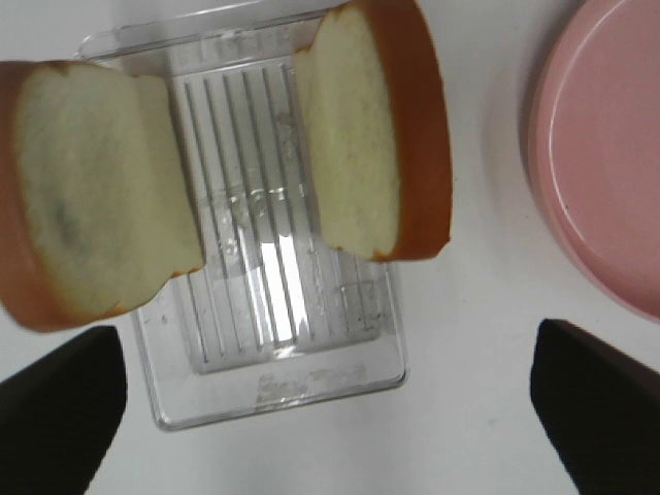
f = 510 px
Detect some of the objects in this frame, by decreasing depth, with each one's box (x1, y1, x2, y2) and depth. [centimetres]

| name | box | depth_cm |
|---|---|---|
| clear plastic tray | [78, 1, 406, 430] | 31.3 |
| pink plate | [529, 0, 660, 321] | 29.2 |
| bread slice | [0, 62, 203, 331] | 19.7 |

